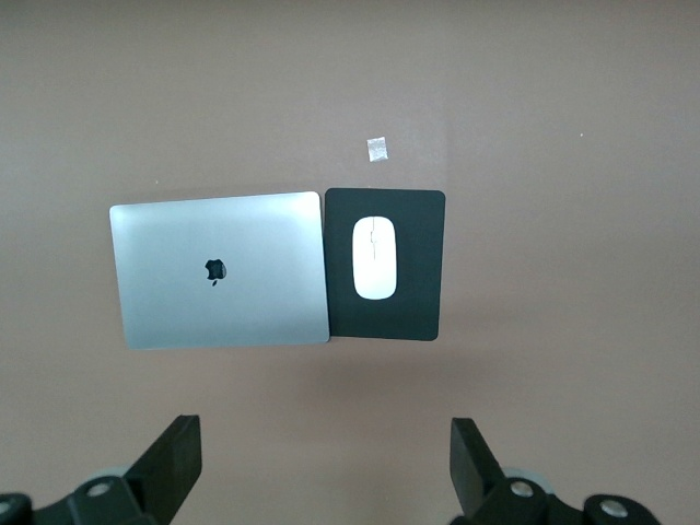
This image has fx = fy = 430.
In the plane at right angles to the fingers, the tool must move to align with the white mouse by 37 mm right and 70 mm up.
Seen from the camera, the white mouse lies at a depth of 577 mm.
